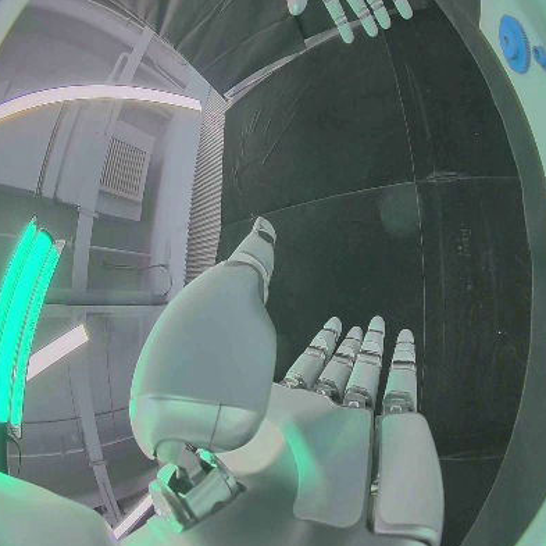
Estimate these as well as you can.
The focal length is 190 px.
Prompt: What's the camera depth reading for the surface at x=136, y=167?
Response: 1.53 m

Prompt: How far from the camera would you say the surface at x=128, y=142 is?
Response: 1.43 m

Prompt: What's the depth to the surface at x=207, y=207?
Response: 1.24 m

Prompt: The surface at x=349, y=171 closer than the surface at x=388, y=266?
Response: no

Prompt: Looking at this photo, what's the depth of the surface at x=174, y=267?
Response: 1.51 m

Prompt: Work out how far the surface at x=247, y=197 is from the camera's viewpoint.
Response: 0.97 m

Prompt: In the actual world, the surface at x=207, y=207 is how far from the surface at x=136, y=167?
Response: 1.12 m

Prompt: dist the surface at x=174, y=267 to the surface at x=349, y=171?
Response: 1.46 m

